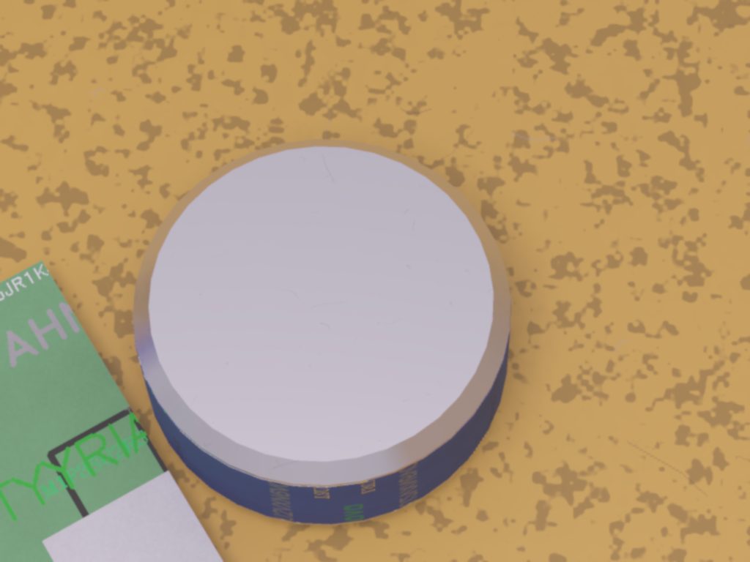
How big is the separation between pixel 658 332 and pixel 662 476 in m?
0.04

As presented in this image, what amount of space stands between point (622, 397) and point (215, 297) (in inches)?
3.92

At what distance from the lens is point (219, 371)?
560mm

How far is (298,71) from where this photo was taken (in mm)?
631

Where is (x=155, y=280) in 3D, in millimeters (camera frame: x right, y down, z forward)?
(-49, 0, 570)

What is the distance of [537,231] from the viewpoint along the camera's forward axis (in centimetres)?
61.2

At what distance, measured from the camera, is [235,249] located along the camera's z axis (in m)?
0.57

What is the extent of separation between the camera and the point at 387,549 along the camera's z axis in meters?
0.58

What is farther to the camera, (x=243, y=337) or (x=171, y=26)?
(x=171, y=26)

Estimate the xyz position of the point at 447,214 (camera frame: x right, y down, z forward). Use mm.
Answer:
(16, -15, 575)

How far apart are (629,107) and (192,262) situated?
0.403ft

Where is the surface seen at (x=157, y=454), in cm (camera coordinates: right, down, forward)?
(-5.0, 4.0, 57.9)

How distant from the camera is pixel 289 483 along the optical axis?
1.816 ft

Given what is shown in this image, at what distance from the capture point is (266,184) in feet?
1.90

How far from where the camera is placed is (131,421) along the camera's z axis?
0.58m

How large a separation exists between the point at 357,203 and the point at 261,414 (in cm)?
5.5

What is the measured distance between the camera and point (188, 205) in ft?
1.89

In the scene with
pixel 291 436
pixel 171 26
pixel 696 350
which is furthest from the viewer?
pixel 171 26

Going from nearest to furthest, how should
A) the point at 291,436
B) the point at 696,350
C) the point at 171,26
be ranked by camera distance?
the point at 291,436 → the point at 696,350 → the point at 171,26

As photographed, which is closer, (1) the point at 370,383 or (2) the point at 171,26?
(1) the point at 370,383

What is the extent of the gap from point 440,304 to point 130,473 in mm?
81

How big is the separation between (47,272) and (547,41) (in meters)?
0.14
